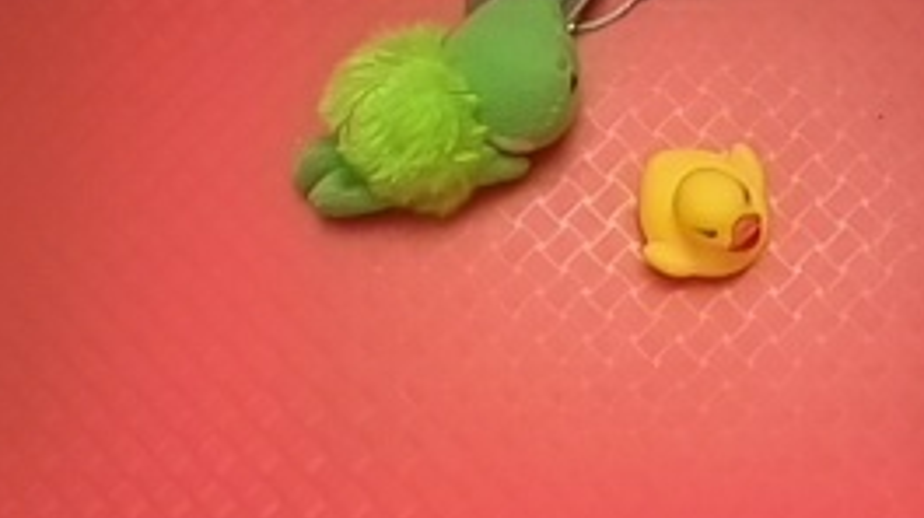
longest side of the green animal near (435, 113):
72 mm
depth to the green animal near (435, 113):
265 mm
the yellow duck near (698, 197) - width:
31 mm
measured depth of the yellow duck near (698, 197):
271 mm
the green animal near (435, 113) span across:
42 mm
